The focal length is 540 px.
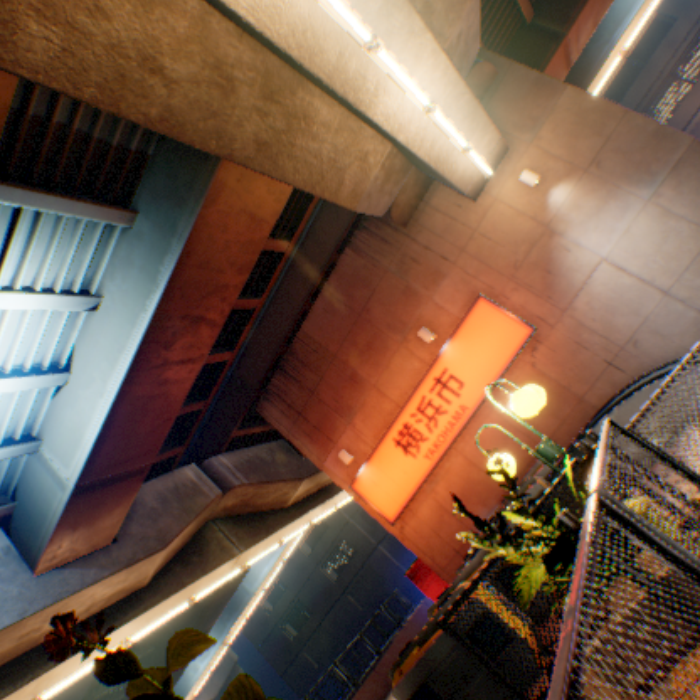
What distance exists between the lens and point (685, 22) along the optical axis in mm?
33326

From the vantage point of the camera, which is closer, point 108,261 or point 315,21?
point 315,21

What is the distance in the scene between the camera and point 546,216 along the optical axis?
1361cm

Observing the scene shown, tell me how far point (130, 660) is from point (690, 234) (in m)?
13.8

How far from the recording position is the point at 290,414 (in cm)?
1711

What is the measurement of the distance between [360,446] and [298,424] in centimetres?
221

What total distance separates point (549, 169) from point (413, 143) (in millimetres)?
5298

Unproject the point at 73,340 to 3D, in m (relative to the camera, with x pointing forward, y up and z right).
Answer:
(10.11, 0.18, -5.42)

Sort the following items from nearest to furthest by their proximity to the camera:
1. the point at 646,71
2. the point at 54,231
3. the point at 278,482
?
the point at 54,231, the point at 278,482, the point at 646,71

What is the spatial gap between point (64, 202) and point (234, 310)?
6.76 m

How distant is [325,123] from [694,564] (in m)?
7.65

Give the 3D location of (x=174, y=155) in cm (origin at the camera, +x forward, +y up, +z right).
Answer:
(880, 326, -297)

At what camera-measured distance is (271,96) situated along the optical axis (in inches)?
284

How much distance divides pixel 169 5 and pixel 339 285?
36.1 ft

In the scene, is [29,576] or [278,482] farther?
[278,482]

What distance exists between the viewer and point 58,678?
11608mm

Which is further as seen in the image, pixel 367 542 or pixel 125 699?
pixel 367 542

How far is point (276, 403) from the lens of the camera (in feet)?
56.8

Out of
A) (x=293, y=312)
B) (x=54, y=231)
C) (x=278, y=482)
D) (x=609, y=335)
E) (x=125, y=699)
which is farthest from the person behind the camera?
(x=125, y=699)

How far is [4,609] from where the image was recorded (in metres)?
10.1

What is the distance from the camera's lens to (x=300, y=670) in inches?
1852

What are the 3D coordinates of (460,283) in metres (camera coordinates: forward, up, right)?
(14.58, 1.77, 2.87)

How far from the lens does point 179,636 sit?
79.3 inches
